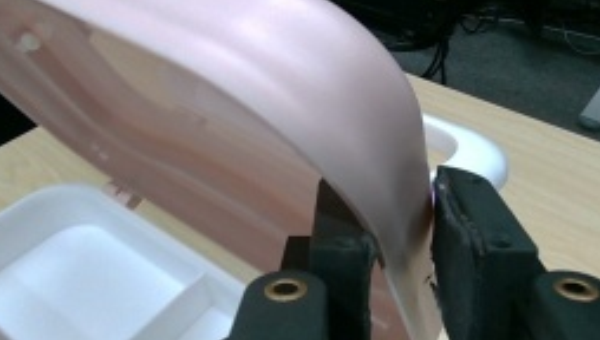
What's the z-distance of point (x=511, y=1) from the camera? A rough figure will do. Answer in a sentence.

The depth of point (x=511, y=1) is 1.87 m.

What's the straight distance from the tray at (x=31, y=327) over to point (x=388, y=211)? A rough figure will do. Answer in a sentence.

The 3D distance between the tray at (x=31, y=327) and point (x=388, y=211) comes to 0.22 m.

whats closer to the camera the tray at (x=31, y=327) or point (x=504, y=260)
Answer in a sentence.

From the camera's viewpoint, the closer of the tray at (x=31, y=327) and point (x=504, y=260) is point (x=504, y=260).

